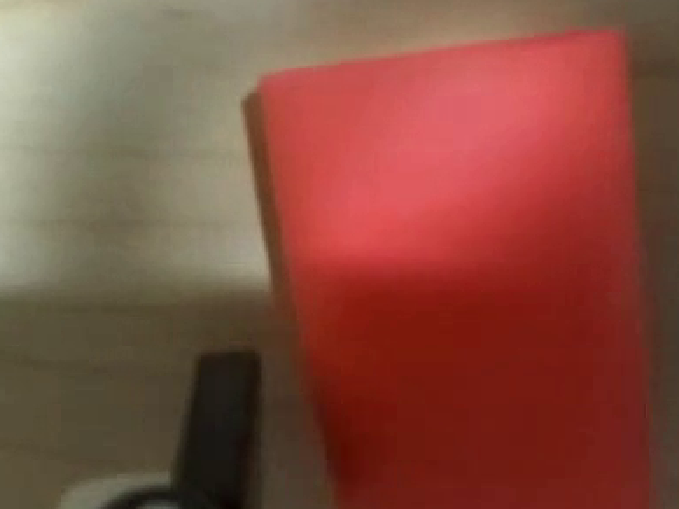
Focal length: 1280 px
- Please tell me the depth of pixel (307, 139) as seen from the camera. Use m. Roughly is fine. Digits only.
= 0.15
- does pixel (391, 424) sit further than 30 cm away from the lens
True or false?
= False.
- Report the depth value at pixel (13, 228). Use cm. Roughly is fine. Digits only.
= 17
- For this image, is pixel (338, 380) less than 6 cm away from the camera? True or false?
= False.
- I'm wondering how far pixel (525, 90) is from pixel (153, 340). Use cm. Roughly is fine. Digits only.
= 6
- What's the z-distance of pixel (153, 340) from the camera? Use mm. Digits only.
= 169
